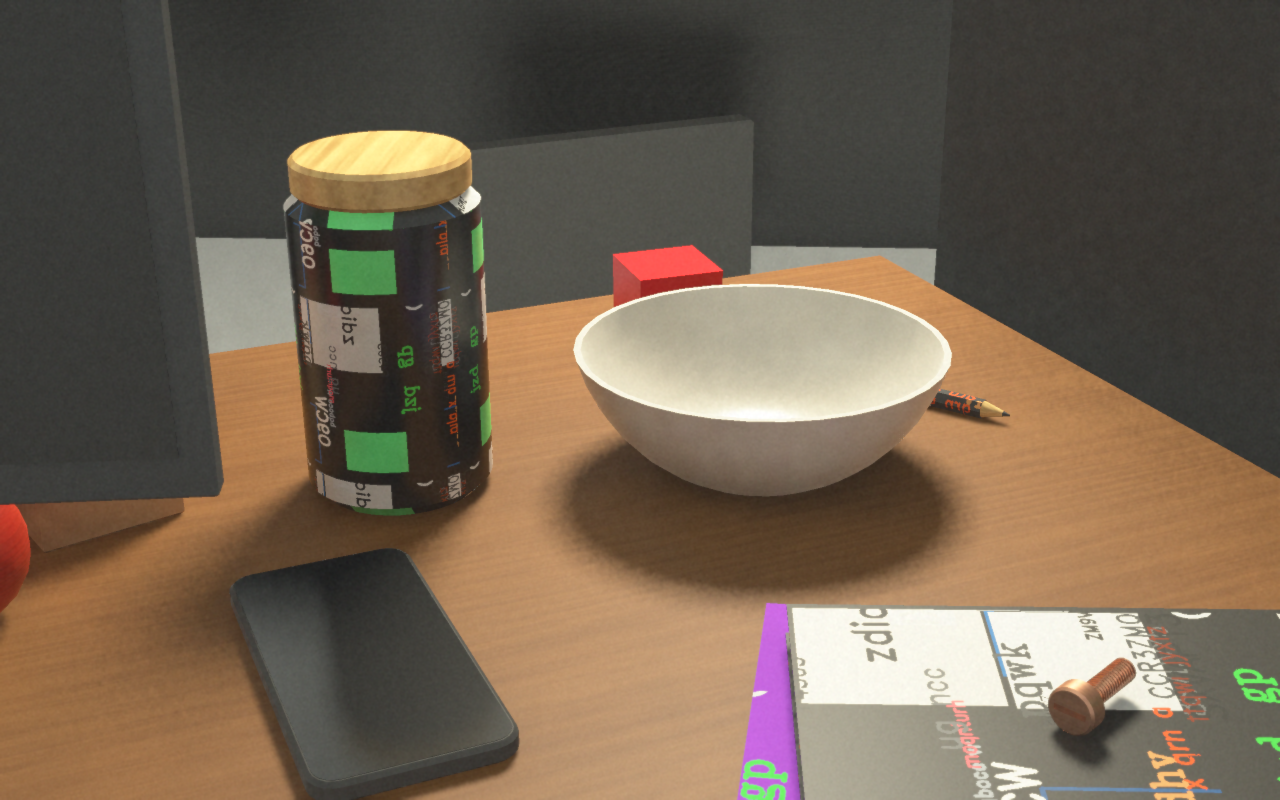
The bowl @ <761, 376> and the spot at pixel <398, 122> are 279.2 centimetres apart.
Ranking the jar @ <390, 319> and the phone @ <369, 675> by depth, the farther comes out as the jar.
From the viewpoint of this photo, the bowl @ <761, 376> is 76.8 centimetres away.
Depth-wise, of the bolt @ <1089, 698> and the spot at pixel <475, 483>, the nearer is the bolt @ <1089, 698>.
